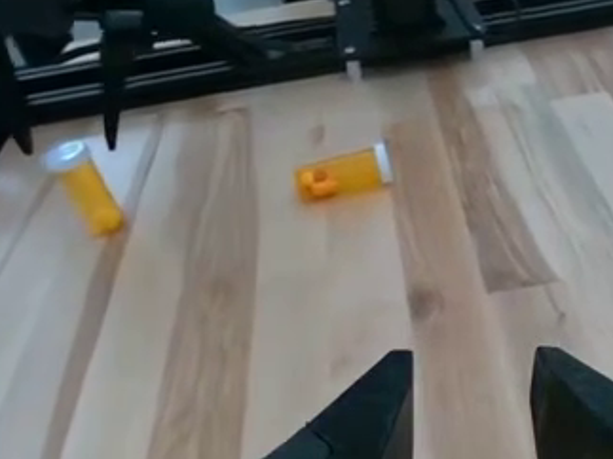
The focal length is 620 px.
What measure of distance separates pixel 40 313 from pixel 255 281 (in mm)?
135

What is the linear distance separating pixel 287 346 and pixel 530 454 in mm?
140

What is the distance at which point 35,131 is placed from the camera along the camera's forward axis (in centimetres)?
59.9

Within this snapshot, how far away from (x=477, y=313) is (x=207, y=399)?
0.482 feet

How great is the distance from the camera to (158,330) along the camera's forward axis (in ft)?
1.208

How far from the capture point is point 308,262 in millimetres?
381

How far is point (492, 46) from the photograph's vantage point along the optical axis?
1.769ft

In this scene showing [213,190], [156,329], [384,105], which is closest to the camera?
[156,329]

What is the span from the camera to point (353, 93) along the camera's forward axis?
1.733 ft

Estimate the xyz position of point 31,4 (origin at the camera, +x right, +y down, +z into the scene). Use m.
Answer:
(-0.126, -0.104, 0.319)

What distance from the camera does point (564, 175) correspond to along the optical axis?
38.5 centimetres

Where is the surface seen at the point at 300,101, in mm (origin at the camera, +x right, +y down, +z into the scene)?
(-2, -108, 537)

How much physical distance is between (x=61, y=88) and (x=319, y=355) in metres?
0.424

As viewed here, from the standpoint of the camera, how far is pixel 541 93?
18.31 inches

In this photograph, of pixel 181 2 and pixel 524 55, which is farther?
pixel 524 55

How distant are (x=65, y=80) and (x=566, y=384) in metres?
0.620

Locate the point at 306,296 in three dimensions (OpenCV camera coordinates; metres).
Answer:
(0.001, 0.039, 0.360)

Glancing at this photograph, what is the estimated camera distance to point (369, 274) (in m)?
0.361

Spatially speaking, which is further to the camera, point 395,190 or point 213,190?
point 213,190

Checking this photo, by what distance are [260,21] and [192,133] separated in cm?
19.9

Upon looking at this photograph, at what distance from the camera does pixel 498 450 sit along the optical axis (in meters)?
0.256

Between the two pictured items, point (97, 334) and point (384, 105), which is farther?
point (384, 105)

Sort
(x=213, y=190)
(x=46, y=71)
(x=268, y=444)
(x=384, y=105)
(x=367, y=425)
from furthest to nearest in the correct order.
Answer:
(x=46, y=71)
(x=384, y=105)
(x=213, y=190)
(x=268, y=444)
(x=367, y=425)
